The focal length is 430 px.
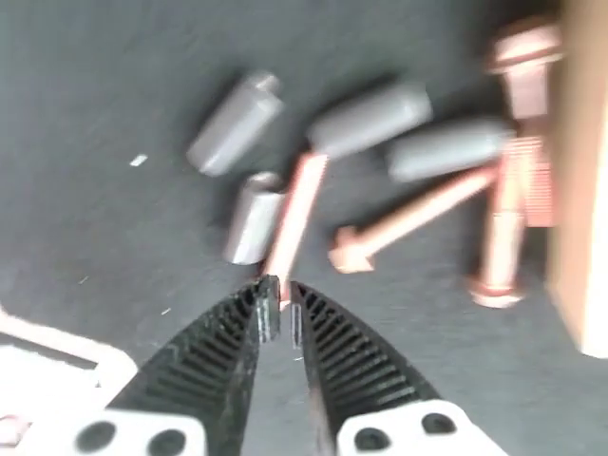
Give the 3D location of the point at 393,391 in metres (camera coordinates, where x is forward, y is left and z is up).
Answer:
(0.087, -0.019, -0.034)

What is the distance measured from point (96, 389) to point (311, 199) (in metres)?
0.19

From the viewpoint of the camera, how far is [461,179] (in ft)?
0.55

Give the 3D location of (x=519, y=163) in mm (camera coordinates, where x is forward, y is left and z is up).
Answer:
(155, -79, 21)

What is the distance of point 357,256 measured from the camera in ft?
0.61

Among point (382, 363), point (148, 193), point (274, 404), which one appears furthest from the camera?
point (274, 404)

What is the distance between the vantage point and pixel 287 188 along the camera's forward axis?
0.18 meters

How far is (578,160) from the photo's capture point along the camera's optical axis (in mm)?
131

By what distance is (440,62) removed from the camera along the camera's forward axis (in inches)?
5.77

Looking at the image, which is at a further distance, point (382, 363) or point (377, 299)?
point (377, 299)

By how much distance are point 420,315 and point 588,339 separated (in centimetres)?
6.9

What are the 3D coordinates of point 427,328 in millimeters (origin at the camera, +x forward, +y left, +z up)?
(205, -61, -51)

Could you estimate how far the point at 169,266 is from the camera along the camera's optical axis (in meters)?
0.21

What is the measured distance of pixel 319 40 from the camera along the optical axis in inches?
5.77

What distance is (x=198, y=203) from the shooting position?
188 mm

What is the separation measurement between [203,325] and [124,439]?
0.04 metres

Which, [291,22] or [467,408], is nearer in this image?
[291,22]

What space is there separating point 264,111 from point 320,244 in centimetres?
6.4

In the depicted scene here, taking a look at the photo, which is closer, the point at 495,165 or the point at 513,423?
the point at 495,165

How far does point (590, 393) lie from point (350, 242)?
15.0 centimetres

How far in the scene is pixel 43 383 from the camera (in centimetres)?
26.7

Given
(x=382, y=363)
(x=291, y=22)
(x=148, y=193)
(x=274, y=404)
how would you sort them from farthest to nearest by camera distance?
(x=274, y=404), (x=148, y=193), (x=291, y=22), (x=382, y=363)

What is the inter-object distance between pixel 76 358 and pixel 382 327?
18.0cm
